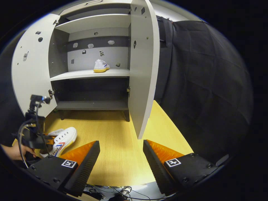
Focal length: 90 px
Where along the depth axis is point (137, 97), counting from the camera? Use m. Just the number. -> 0.310
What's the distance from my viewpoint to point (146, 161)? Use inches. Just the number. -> 12.0
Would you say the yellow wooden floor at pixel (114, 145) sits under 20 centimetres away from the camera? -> No
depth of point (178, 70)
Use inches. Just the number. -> 35.4
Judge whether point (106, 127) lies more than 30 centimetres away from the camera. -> Yes
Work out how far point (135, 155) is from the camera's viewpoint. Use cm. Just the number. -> 33.3
